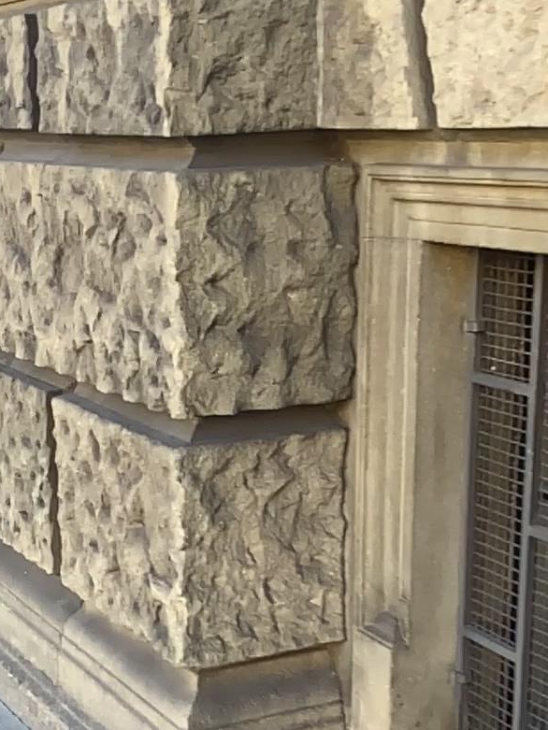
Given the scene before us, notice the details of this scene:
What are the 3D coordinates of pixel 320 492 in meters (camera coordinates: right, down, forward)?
(0.09, 0.25, 2.89)

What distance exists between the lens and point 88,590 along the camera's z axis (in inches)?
128

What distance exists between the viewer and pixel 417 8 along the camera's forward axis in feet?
8.28

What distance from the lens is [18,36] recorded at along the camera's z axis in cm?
326

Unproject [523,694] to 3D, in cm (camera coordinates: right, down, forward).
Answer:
(47, 62, 281)

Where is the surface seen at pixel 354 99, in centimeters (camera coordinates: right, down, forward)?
(14, -45, 261)

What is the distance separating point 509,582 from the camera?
282 cm

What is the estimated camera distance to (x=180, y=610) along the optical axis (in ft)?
9.29

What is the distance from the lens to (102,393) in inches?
120

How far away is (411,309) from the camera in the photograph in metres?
2.76

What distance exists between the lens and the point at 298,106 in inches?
106

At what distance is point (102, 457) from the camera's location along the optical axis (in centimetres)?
312
